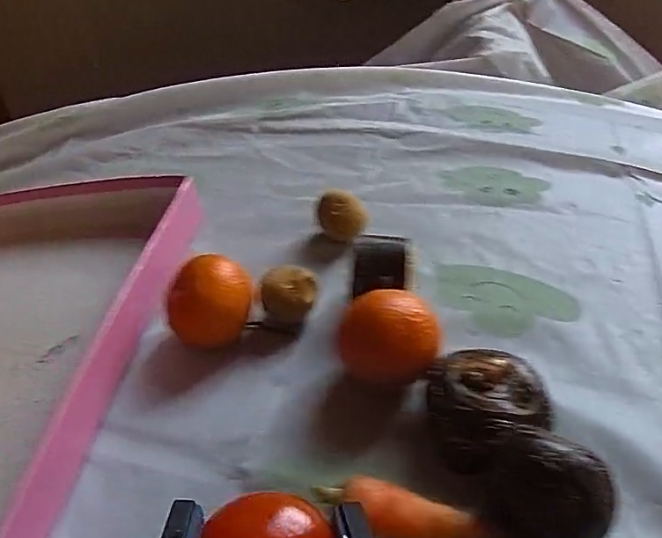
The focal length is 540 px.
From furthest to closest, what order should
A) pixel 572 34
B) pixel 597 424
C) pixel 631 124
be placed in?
pixel 572 34 → pixel 631 124 → pixel 597 424

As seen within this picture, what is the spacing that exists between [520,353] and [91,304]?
206mm

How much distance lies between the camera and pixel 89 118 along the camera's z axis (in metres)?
0.444

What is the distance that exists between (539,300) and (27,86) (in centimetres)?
174.7

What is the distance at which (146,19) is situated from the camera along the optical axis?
128.0cm

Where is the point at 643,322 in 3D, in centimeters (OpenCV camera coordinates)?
(14.5, 1.8, 22.1)

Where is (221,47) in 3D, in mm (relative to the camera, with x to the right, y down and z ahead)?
(-260, -579, 1293)

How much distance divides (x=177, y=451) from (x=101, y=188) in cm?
18.8

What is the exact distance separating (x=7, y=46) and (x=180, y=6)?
2.109ft

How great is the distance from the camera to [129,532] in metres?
0.162

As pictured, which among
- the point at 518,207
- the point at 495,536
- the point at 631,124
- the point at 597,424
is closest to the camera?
the point at 495,536

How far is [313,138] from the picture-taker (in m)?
0.375

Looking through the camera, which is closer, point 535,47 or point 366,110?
point 366,110

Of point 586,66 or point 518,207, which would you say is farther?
point 586,66

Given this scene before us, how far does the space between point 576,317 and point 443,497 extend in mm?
110

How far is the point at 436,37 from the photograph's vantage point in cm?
69.5

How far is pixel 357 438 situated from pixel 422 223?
0.138m

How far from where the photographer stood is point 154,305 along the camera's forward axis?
25.1 centimetres

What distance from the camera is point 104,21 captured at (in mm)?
1305

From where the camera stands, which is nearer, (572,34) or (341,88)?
(341,88)

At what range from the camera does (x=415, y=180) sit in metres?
0.323

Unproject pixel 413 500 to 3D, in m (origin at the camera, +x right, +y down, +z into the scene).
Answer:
(0.026, 0.068, 0.150)

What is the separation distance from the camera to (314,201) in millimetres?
316
